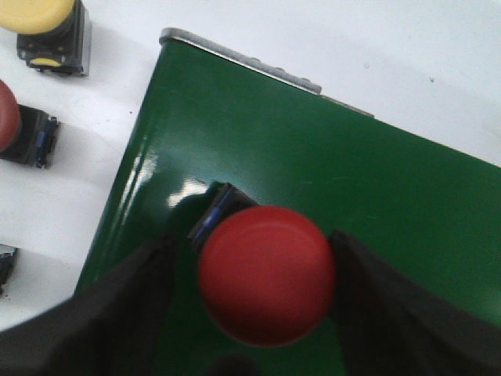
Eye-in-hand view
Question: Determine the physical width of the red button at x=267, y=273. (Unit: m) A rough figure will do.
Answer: 0.04 m

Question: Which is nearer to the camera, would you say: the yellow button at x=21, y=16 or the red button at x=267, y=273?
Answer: the red button

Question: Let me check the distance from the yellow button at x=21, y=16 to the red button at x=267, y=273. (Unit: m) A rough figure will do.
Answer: 0.15 m

